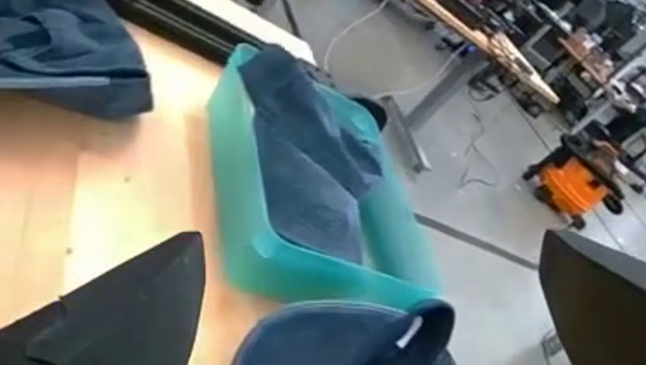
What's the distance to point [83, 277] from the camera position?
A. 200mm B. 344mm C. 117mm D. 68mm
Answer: B.
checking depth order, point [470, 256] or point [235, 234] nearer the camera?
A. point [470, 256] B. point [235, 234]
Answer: B.
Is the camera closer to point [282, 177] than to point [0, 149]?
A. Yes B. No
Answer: B.
